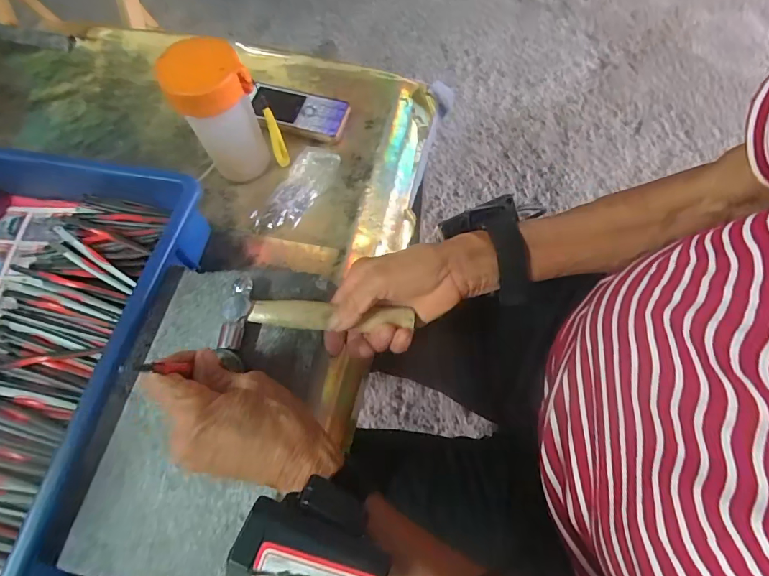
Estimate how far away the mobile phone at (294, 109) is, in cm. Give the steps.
Opposite edges: (250, 102), (346, 122)
True size across the line of sight ≈ 11.3 cm
Size in pixels = √((346 − 250)² + (122 − 102)²) = 98 px
Focal length ≈ 430 px
Distance = focal length × true size / size in pixels = 430 × 11.3 / 98 = 49.6 cm
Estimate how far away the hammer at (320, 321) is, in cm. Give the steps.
Opposite edges: (231, 292), (415, 327)
True size across the line of sight ≈ 14.6 cm
Size in pixels = √((415 − 231)² + (327 − 292)²) = 187 px
Distance = focal length × true size / size in pixels = 430 × 14.6 / 187 = 33.6 cm
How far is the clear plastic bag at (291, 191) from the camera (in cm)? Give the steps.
Opposite edges: (329, 150), (263, 233)
True size across the line of sight ≈ 11.2 cm
Size in pixels = √((329 − 263)² + (233 − 150)²) = 106 px
Distance = focal length × true size / size in pixels = 430 × 11.2 / 106 = 45.4 cm
